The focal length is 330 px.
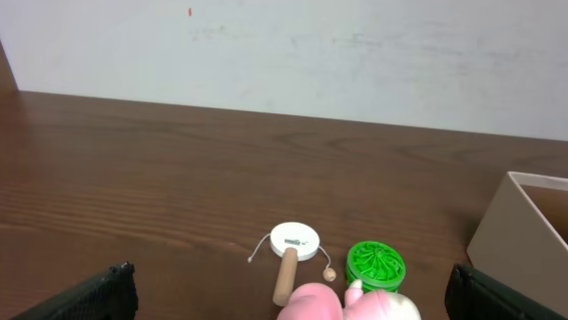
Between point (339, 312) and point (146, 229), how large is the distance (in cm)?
22.4

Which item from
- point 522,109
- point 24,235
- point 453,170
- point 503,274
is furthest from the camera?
point 522,109

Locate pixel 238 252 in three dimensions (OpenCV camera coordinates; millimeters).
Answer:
(-45, 91, 321)

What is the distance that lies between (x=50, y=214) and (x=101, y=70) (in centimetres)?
35.1

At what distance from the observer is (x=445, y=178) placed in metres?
0.464

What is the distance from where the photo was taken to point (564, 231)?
0.961ft

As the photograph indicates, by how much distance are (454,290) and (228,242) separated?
269 mm

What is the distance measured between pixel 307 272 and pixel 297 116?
1.193ft

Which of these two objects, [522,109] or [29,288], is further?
[522,109]

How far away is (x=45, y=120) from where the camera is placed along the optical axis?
1.775 feet

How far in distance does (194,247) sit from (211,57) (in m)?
0.368

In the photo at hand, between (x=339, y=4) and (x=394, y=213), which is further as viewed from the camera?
(x=339, y=4)

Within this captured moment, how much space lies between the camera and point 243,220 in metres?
0.361

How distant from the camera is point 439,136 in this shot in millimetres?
580

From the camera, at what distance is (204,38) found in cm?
55.9

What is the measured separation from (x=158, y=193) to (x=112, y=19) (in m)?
0.353

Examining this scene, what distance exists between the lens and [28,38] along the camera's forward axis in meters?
0.589

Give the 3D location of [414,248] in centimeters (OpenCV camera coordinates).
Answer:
(13.8, 9.3, 34.0)

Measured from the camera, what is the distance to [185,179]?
0.424m

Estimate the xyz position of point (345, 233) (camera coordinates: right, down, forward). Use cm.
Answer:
(6.7, 8.0, 35.3)

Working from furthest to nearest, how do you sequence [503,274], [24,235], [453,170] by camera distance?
[453,170], [24,235], [503,274]

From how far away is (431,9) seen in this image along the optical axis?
0.501m

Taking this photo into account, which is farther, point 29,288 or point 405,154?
point 405,154
